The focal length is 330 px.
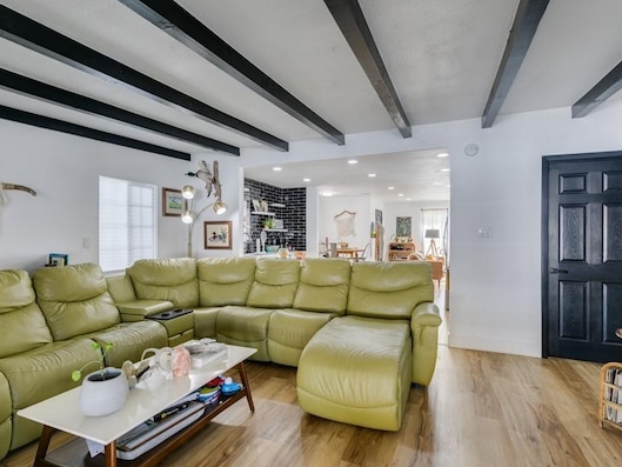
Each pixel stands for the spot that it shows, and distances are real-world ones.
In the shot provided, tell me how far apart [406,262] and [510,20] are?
6.97ft

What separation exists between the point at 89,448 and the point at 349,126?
3.55 m

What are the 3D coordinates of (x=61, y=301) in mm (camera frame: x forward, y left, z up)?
(2696, 2062, -564)

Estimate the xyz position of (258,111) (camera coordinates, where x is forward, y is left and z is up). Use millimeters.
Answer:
(3297, 529, 1218)

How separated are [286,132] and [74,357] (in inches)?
121

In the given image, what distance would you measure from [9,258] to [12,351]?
3.67 ft

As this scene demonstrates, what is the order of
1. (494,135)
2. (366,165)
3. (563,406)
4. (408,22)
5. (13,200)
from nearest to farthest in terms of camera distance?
(408,22) < (563,406) < (13,200) < (494,135) < (366,165)

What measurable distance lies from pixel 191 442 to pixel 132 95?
271 cm

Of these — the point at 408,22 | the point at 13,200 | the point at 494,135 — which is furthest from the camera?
the point at 494,135

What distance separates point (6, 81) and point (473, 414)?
4.03m

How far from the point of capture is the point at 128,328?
107 inches

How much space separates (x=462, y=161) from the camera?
3720 mm

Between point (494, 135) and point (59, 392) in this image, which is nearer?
point (59, 392)

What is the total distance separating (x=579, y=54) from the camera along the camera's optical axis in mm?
2296

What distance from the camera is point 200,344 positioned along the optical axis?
2344mm

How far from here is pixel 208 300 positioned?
3772mm

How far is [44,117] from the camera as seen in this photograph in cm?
313

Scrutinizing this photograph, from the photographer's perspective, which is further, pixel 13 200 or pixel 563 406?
pixel 13 200

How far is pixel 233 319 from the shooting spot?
3.25 meters

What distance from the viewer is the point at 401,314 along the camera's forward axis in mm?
3088

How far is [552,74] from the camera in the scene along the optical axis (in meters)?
2.60

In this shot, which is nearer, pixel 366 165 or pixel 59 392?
pixel 59 392

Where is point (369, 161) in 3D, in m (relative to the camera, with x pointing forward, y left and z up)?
(4.68, -0.82, 1.00)
